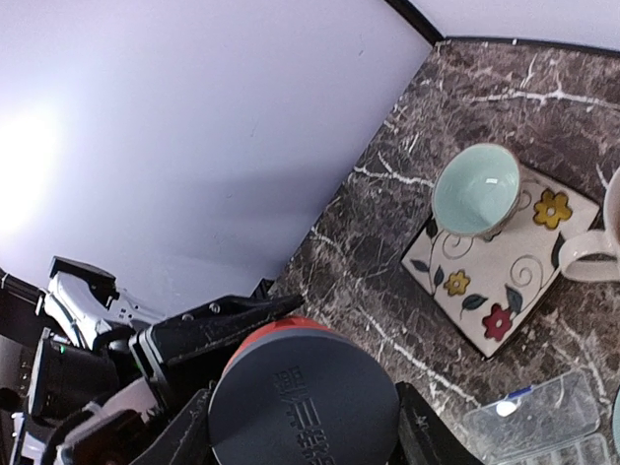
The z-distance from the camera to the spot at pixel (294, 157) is 0.71 metres.
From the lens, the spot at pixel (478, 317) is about 0.34 metres away.
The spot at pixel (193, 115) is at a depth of 0.61 metres.
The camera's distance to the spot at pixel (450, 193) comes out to 0.39 metres.
